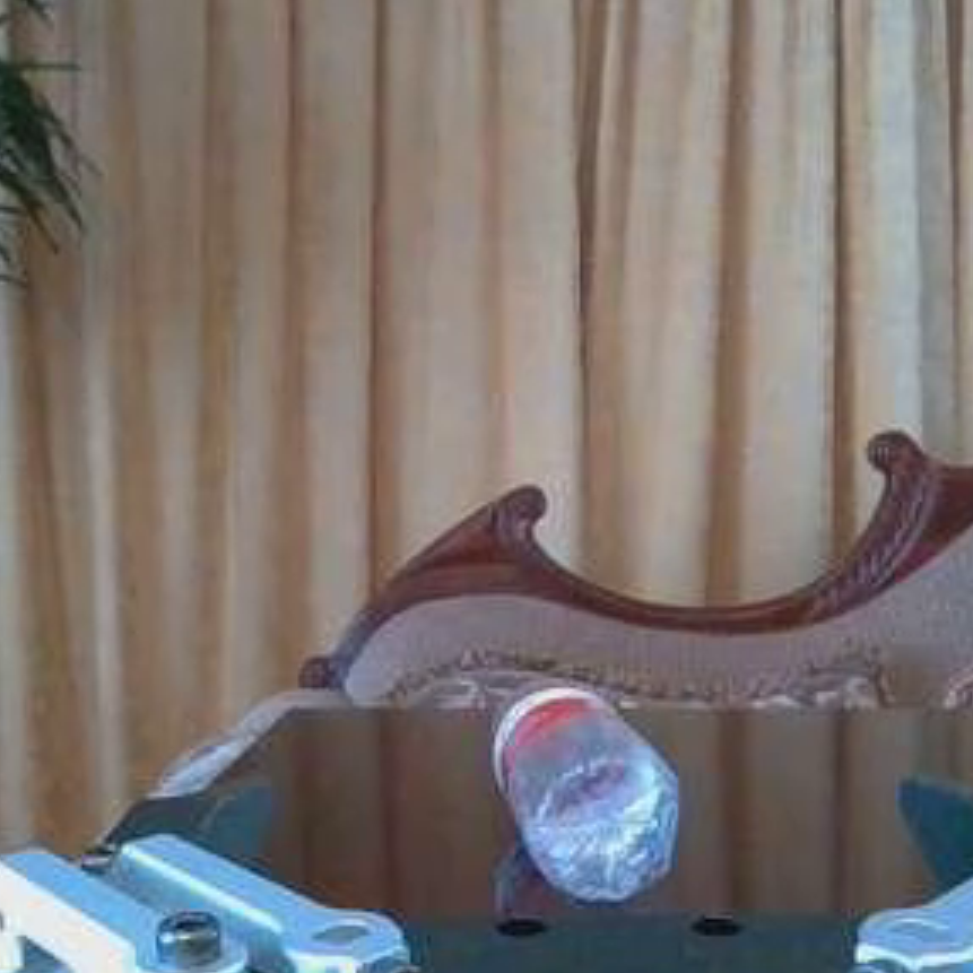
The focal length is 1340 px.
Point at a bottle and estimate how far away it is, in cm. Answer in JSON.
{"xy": [594, 798], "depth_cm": 52.0}
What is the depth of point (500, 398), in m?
2.567
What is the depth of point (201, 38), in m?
2.548
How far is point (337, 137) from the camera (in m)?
2.551
